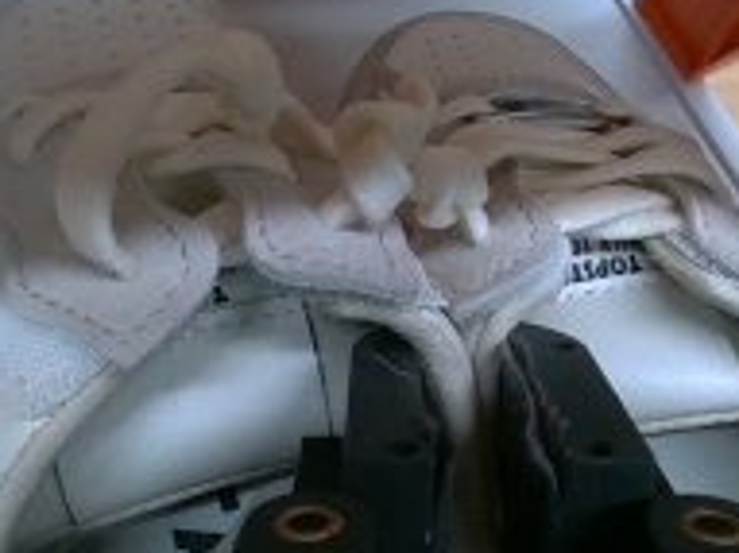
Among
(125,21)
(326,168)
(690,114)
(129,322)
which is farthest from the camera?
(690,114)

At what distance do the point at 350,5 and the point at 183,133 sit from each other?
0.504 ft

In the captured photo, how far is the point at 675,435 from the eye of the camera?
118mm

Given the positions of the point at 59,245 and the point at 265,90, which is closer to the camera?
the point at 59,245

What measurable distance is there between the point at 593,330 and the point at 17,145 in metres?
0.084

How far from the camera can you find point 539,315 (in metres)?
0.109

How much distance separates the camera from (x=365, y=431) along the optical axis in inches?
3.18

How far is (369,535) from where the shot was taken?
6.8 cm

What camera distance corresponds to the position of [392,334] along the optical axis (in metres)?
0.101

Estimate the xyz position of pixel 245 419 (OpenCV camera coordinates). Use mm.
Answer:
(-15, 17, 99)

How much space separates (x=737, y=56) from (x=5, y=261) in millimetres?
191

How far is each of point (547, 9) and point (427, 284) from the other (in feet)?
0.623

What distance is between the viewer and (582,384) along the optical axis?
0.290 ft

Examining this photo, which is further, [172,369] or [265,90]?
[265,90]

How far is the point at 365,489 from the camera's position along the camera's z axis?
0.075 metres

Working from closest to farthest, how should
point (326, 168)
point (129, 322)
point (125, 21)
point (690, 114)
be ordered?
point (129, 322)
point (326, 168)
point (125, 21)
point (690, 114)

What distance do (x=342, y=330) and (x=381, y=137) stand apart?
2.6 cm

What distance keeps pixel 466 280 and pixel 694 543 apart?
0.136 ft

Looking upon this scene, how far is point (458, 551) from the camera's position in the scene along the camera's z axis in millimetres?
89

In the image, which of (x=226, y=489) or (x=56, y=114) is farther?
(x=56, y=114)

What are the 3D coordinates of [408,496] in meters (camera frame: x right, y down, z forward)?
(0.004, 0.020, 0.075)

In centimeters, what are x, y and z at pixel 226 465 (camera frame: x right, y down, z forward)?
(-1.7, 2.3, 10.0)

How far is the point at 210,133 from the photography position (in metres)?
0.117
